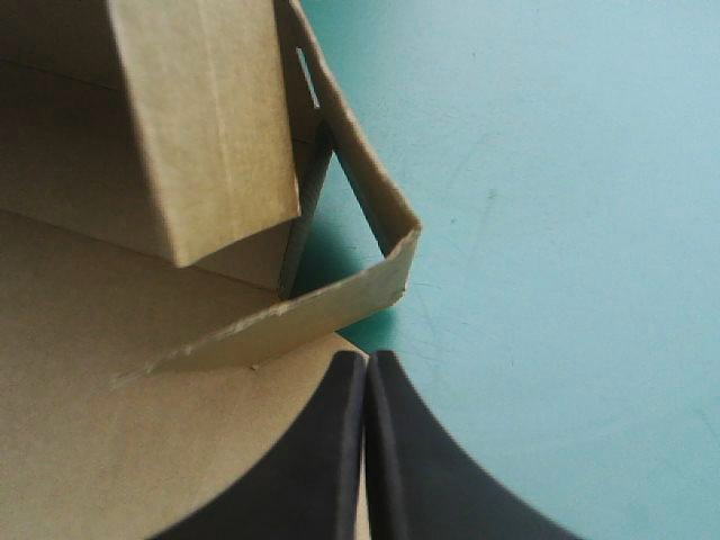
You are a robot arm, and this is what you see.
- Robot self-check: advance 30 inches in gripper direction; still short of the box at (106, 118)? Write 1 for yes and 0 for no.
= 0
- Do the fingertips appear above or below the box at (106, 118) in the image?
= below
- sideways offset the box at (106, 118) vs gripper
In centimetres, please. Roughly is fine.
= left: 19
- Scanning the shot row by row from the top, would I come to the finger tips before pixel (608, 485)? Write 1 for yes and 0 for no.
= 1
